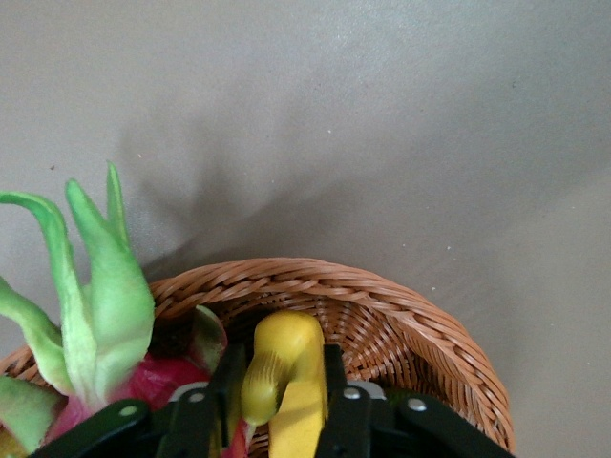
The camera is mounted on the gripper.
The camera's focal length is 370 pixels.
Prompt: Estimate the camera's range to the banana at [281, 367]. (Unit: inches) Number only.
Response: 5.6

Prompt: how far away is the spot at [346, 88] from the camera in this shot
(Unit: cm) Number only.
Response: 20.5

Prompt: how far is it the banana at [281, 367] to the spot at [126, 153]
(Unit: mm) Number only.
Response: 154

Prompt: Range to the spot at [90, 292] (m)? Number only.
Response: 0.141

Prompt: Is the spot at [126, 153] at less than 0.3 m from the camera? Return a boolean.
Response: true

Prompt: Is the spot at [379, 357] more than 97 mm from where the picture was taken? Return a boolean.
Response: true

